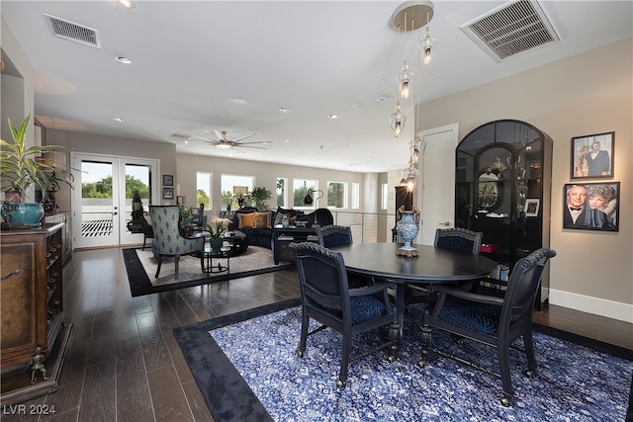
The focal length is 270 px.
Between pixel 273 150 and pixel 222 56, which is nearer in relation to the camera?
pixel 222 56

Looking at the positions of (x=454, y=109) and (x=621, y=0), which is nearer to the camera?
(x=621, y=0)

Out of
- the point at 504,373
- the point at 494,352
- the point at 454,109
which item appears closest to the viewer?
the point at 504,373

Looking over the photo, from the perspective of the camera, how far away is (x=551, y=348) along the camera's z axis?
2203 mm

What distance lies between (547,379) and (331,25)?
3.13 meters

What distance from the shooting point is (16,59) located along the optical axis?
2.65 metres

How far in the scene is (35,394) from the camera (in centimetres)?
161

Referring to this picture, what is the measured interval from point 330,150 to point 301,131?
222cm

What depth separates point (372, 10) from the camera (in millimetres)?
2209

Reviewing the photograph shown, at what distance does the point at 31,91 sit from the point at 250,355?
3734mm

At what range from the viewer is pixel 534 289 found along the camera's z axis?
1.79m

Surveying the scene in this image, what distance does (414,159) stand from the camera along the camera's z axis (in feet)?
7.61

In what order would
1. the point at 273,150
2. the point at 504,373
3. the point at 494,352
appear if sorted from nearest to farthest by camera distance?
the point at 504,373, the point at 494,352, the point at 273,150

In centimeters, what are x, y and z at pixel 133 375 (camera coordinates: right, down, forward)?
(-124, 111, 185)

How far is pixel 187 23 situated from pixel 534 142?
365cm

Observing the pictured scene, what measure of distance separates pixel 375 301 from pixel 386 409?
0.66 metres

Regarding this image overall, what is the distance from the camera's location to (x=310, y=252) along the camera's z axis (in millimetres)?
1818

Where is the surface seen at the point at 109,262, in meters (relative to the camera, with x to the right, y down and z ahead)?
(-3.88, 0.96, 5.14)

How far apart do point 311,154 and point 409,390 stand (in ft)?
25.4

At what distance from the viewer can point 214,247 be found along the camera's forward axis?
403 centimetres

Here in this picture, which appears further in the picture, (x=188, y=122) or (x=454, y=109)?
(x=188, y=122)

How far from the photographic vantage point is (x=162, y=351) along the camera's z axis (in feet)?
7.05

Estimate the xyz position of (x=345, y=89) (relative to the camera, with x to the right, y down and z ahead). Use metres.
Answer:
(0.40, -1.68, 3.78)
